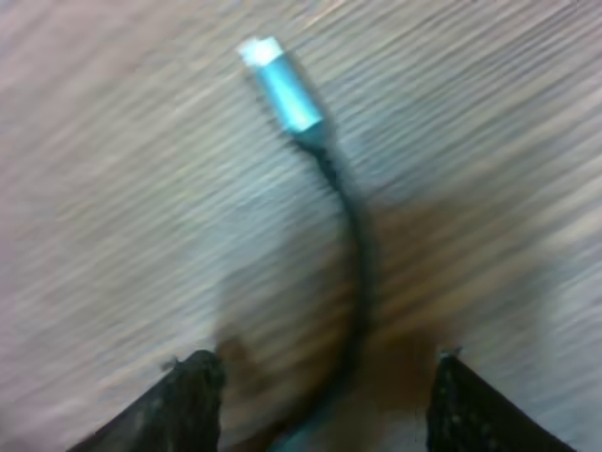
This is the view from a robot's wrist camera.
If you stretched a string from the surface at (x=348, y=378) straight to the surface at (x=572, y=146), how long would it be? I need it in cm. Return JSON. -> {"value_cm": 7.9}
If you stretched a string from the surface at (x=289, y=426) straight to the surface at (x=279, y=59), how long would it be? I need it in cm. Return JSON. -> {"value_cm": 9.2}
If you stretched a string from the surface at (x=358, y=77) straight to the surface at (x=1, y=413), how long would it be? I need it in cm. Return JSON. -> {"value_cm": 13.2}
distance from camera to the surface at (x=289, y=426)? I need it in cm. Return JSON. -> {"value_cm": 10.3}
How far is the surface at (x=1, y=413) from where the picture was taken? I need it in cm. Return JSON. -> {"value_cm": 11.7}
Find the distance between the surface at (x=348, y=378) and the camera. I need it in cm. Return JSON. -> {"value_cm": 10.1}
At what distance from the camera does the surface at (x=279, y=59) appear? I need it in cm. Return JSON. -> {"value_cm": 10.3}
